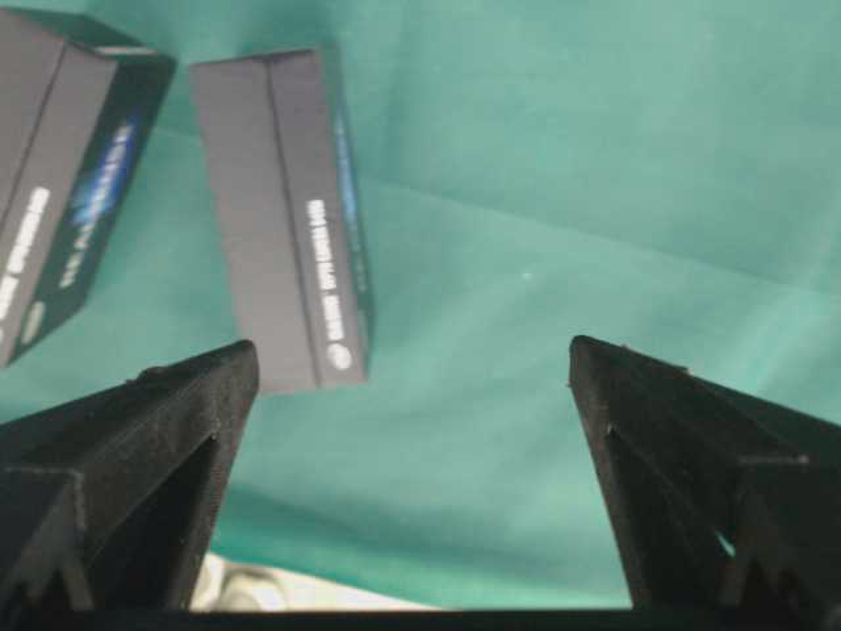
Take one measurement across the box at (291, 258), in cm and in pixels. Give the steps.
True span: about 14.1 cm
Edges: (261, 56), (311, 388)
Apparent span = sqrt((311 - 261)^2 + (388 - 56)^2) = 336 px
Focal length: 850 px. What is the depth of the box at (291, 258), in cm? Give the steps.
Distance from the camera = focal length * true span / apparent span = 850 * 14.1 / 336 = 35.7 cm
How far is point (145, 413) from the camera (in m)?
0.112
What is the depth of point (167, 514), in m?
0.127
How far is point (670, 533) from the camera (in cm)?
12.3
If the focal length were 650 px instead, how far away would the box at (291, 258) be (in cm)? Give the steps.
Distance from the camera = focal length * true span / apparent span = 650 * 14.1 / 336 = 27.3 cm
